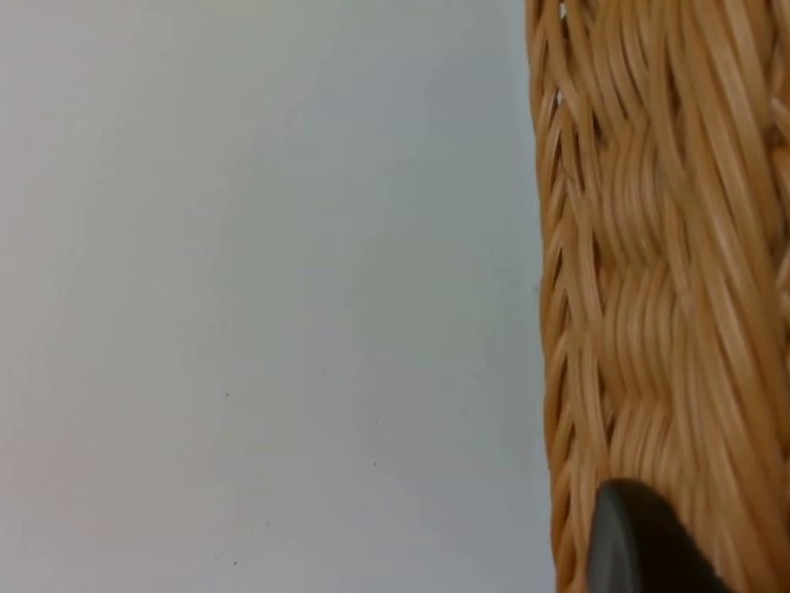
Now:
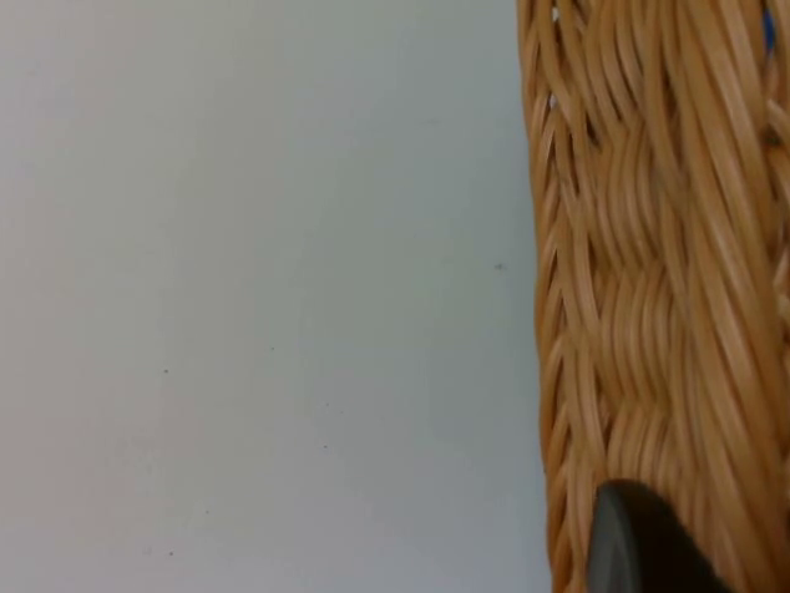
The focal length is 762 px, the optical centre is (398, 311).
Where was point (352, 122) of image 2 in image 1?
[401, 157]
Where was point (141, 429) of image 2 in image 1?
[212, 447]
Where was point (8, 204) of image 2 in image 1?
[93, 244]
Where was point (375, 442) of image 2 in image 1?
[429, 459]
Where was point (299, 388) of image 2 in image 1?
[356, 407]
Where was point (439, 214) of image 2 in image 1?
[486, 241]
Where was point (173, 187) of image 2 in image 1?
[238, 224]
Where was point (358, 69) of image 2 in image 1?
[406, 107]
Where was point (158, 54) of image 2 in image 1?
[223, 103]
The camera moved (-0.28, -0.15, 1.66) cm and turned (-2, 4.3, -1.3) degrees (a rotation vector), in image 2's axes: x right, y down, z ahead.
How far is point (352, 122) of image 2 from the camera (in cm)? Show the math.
In image 1: (401, 157)
Lens distortion: small
Corrected for the turn = (401, 157) rotated by (2, -4.3, 1.3) degrees = (347, 128)
Disparity in y = 128 - 122 = 6 px, too small to triangulate
Depth ≈ 31.7 cm
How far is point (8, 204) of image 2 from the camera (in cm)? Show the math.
In image 1: (93, 244)
Lens distortion: small
Corrected for the turn = (93, 244) rotated by (2, -4.3, 1.3) degrees = (25, 207)
Disparity in x = 25 - 8 = 17 px
Pixels from centre = 25 - 398 = -373 px
Depth = (focal length · move right - pixels from centre · move ahead) / disparity = (762 · (-0.28) - (-373) · 1.66) / 17 = (-213.36 - (-619.18)) / 17 = 405.82 / 17 = 23.9 cm
